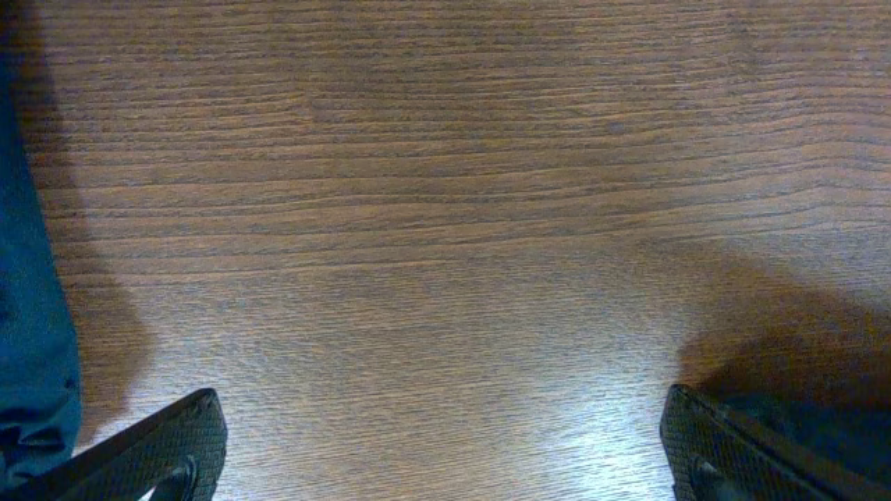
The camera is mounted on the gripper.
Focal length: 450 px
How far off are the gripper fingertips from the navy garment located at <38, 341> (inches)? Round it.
6
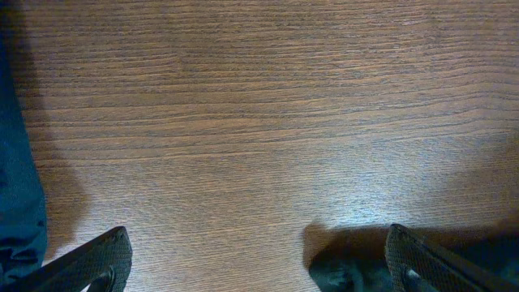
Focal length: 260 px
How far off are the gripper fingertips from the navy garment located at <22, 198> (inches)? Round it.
6
